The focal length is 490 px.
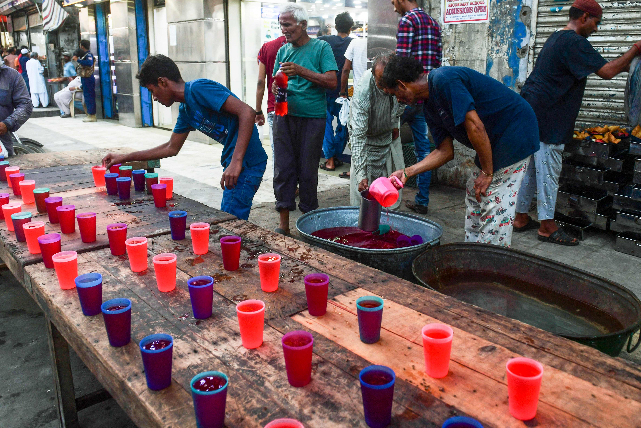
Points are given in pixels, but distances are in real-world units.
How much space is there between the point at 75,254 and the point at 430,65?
3.69m

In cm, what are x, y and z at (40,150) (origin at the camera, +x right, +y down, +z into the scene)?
(-347, -79, 610)

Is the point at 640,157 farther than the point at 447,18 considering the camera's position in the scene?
No

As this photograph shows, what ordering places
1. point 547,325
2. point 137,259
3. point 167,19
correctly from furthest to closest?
1. point 167,19
2. point 547,325
3. point 137,259

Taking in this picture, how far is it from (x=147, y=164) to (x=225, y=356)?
10.9ft

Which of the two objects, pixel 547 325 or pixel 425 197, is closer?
pixel 547 325

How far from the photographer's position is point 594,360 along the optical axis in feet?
4.62

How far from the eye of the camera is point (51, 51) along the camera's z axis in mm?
18110

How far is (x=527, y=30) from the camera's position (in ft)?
16.7

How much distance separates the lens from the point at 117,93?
12570 mm

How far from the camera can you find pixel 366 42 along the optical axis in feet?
20.3

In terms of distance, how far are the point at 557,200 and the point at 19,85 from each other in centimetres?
542

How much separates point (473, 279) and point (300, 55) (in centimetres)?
231

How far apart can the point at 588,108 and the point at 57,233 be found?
4.66 meters

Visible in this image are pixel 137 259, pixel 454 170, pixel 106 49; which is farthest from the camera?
pixel 106 49

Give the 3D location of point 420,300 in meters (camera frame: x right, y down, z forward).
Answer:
(0.36, 0.31, 1.78)

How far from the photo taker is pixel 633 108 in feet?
13.3

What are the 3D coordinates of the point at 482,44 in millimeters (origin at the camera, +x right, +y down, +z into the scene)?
(1810, -1890, 5493)

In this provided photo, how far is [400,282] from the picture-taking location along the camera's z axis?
194cm

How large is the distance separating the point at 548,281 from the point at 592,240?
182cm

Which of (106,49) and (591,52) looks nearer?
(591,52)

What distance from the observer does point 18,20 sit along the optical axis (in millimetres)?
22752

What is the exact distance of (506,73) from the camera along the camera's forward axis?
210 inches
